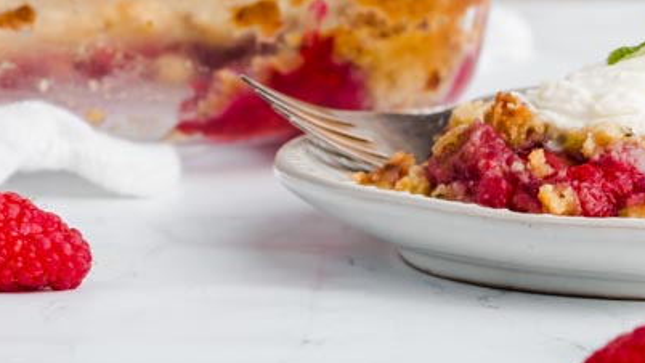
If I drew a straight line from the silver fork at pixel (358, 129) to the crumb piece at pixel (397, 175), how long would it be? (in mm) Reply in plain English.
A straight line from the silver fork at pixel (358, 129) to the crumb piece at pixel (397, 175) would be 28 millimetres long.
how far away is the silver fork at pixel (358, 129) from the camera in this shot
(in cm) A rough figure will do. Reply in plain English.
The silver fork at pixel (358, 129) has a depth from the camera of 53 centimetres.
